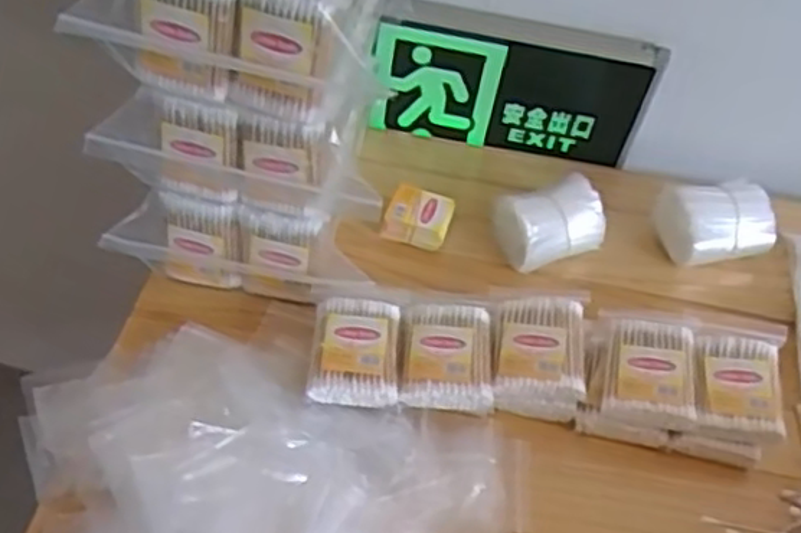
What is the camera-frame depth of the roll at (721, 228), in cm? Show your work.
Edge pixels: (652, 222), (776, 222)
True size parallel to the image plane ~ 9.3 cm
Size in pixels = 776 - 652 = 124 px
Focal length ~ 850 px
Depth = focal length * true size / size in pixels = 850 * 9.3 / 124 = 63.8 cm
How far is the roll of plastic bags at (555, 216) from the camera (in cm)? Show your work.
Edge pixels: (495, 239), (603, 205)
True size parallel to the image plane ~ 8.4 cm
Size in pixels = sqrt((603 - 495)**2 + (239 - 205)**2) = 113 px
Depth = focal length * true size / size in pixels = 850 * 8.4 / 113 = 63.2 cm
